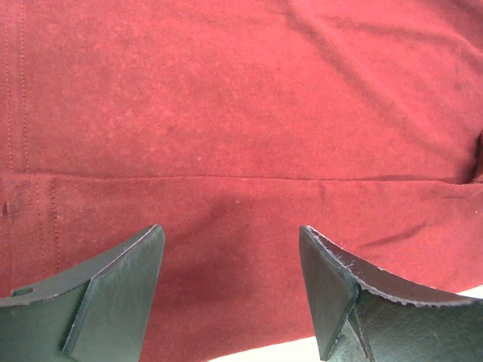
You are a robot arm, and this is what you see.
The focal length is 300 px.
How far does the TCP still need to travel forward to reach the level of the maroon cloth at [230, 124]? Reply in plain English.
Counting only the direction the gripper points, the maroon cloth at [230, 124] is ahead of the jaw tips by 0.08 metres.
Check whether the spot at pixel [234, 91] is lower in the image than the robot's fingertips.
No.
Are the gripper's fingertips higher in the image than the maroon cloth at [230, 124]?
No.
